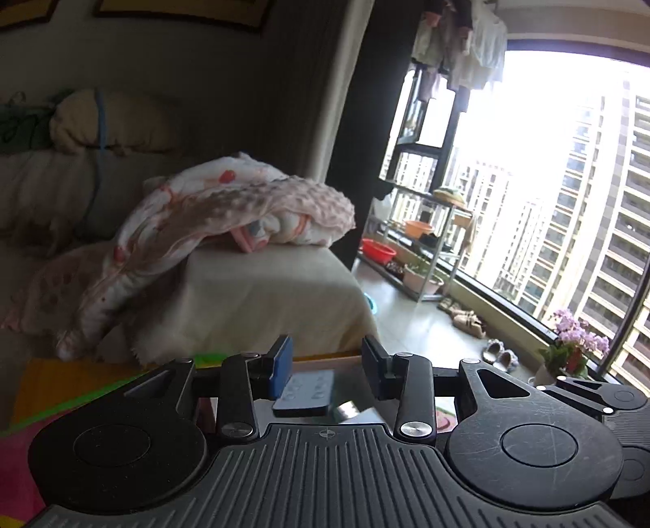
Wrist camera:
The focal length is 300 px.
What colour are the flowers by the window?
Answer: Pinkish purple
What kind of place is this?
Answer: A living room beside a balcony
Range to the spot at pixel (464, 62)? Use cm. Just the number.
Answer: 136.9
Compute the depth of the spot near (304, 392) in camera coordinates. Use cm. Just the number.
Answer: 30.6
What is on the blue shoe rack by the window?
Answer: The rack is grey, not blue; it holds basins and other items
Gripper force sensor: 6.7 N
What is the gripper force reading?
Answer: 6.7 N
